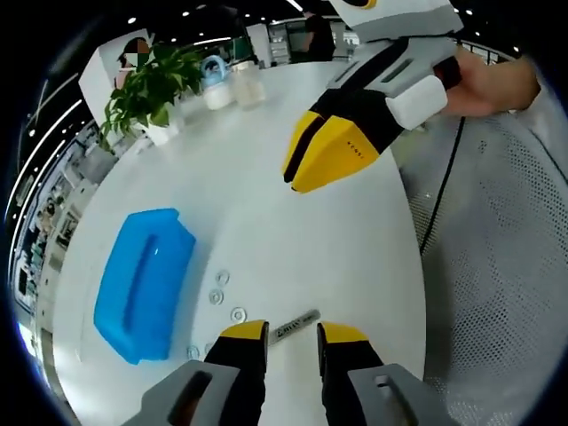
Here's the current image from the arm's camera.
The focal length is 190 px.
Given the point at (299, 202) and the tweezers seen at (295, 327), return the one farther from the camera.
Answer: The point at (299, 202)
When you look at this picture and think about how far things are from the camera, which would you say is nearer, the point at (230, 169) or the point at (315, 138)?
Answer: The point at (315, 138)
From where this photo was taken, how far away is the point at (185, 351) in centimetres?
Answer: 13.8 cm
what depth is the point at (156, 162) at
Answer in centimetres.
Answer: 38.5 cm
How far back from the lens is the point at (433, 302) in centimetres?
Answer: 13.3 cm
Tell me the distance from the camera to the point at (286, 229). Answer in centimetres.
Answer: 19.8 cm
